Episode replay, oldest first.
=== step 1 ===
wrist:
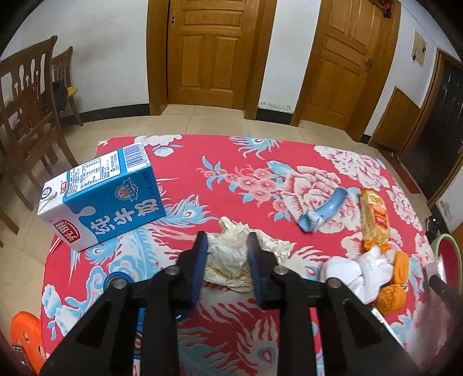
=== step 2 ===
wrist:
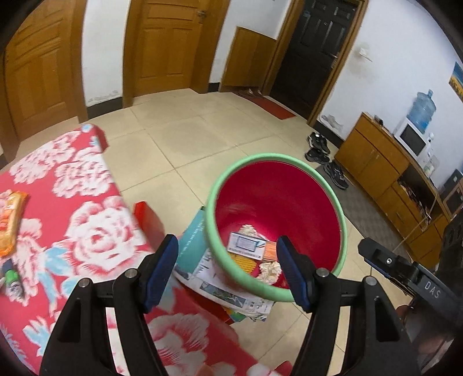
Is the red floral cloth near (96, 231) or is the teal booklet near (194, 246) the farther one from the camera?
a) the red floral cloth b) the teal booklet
b
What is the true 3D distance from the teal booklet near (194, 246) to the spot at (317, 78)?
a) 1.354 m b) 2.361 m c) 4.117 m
b
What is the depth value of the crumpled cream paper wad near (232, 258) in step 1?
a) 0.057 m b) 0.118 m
b
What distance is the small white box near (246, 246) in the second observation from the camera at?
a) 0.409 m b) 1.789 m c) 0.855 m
a
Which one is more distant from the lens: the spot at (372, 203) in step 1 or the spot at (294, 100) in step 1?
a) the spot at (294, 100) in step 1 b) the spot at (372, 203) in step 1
a
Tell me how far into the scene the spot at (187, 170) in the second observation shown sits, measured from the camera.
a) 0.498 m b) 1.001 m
b
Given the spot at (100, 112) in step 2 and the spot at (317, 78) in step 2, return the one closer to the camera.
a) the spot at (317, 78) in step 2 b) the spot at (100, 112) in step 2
b
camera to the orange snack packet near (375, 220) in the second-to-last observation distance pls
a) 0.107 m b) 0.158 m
b
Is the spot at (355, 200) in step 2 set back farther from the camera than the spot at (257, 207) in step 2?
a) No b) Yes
b
